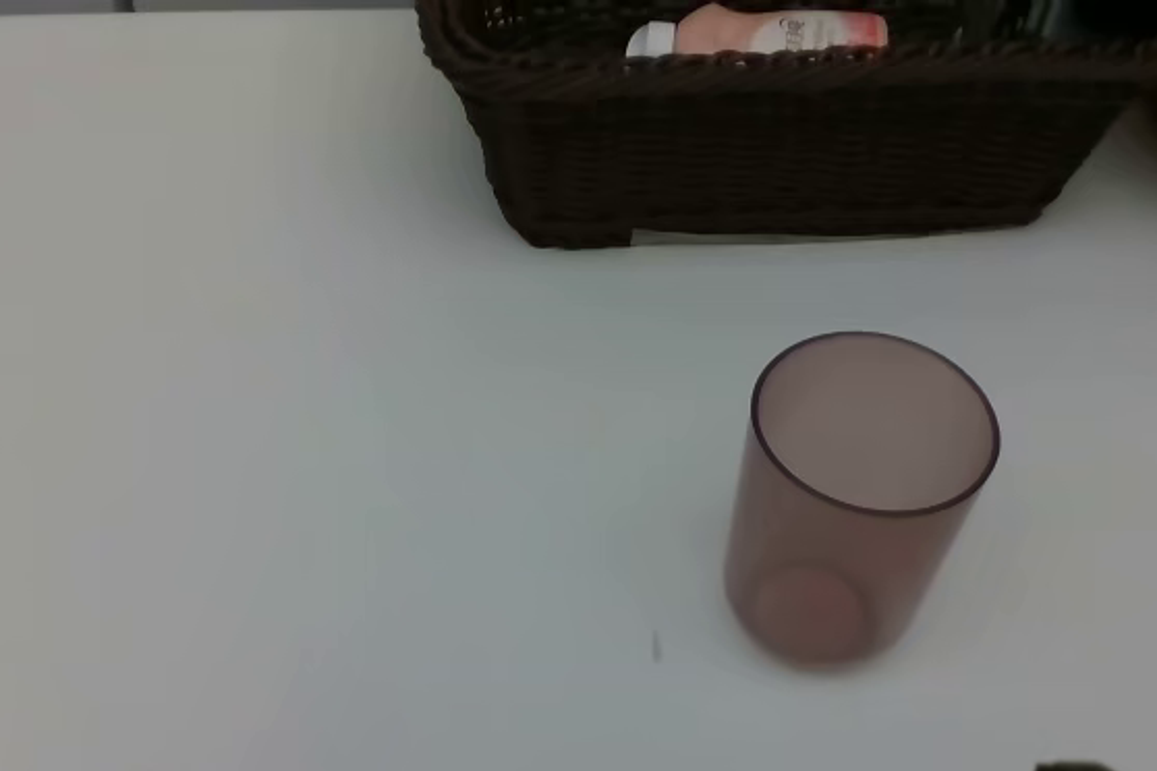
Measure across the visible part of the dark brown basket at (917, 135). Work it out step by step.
Physical size ≈ 24.7 cm
Edges: (473, 124), (1108, 124)
Apparent size = 1108 − 473 = 635 px
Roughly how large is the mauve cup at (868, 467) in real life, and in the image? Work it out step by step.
Physical size ≈ 10.4 cm
Edges: (838, 662), (889, 337)
Apparent size = √((889 − 838)² + (662 − 337)²) = 329 px
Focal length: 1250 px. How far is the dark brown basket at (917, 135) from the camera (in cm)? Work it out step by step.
Distance from the camera = focal length × physical size ÷ apparent size = 1250 × 24.7 ÷ 635 = 48.6 cm
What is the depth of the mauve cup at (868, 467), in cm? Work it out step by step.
Distance from the camera = focal length × physical size ÷ apparent size = 1250 × 10.4 ÷ 329 = 39.5 cm
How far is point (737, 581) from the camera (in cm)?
40.2
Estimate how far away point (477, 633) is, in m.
0.414
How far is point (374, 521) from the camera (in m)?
0.440
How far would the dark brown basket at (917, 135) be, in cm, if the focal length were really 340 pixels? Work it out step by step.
Distance from the camera = focal length × physical size ÷ apparent size = 340 × 24.7 ÷ 635 = 13.2 cm
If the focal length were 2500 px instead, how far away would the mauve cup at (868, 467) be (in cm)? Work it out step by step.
Distance from the camera = focal length × physical size ÷ apparent size = 2500 × 10.4 ÷ 329 = 79.0 cm
